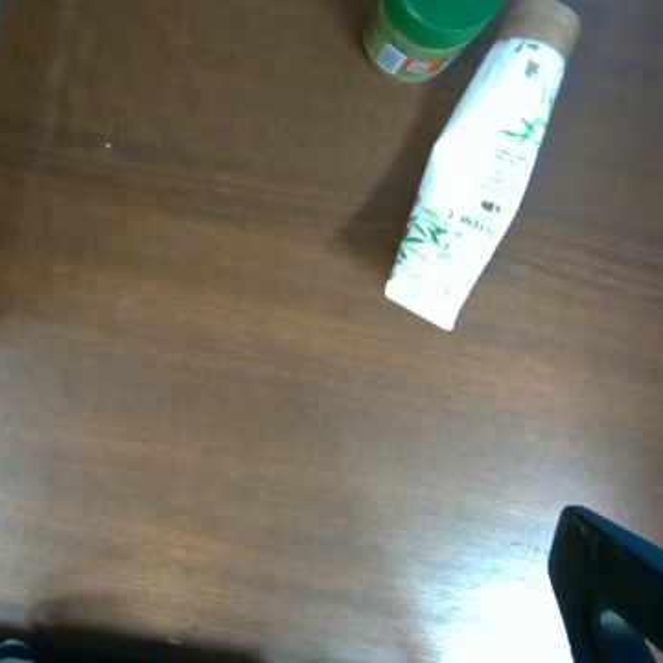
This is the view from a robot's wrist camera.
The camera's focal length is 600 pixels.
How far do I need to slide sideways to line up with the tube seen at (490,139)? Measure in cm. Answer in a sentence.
The side offset from the fingertips to the tube seen at (490,139) works out to 14.8 centimeters right.

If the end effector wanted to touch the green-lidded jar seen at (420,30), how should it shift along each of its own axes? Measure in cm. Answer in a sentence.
The gripper should go 9.1 centimeters right, 7.8 centimeters up and 31.6 centimeters forward.

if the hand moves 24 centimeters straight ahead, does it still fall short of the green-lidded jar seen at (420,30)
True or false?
true

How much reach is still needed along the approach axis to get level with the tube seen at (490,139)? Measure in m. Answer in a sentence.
Moving straight along its axis, the tool tip reaches the level of the tube seen at (490,139) after 0.333 meters.

